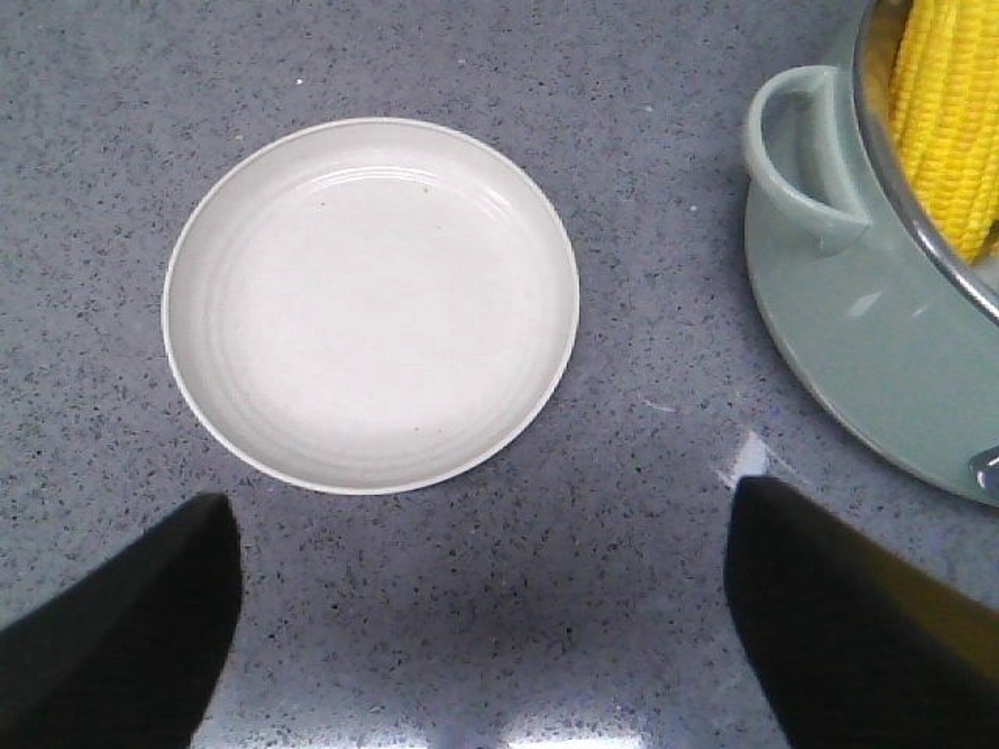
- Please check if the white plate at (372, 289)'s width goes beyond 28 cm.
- no
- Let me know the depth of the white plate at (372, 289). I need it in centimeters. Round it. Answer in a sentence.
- The white plate at (372, 289) appears at a camera distance of 39 cm.
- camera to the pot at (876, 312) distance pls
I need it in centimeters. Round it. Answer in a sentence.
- From where the picture was taken, the pot at (876, 312) is about 29 cm away.
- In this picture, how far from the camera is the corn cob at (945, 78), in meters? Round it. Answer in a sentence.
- Looking through the camera, the corn cob at (945, 78) is about 0.29 m away.
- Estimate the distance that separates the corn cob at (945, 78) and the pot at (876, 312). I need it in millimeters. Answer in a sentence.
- Measured point to point, the corn cob at (945, 78) and the pot at (876, 312) are 90 mm apart.
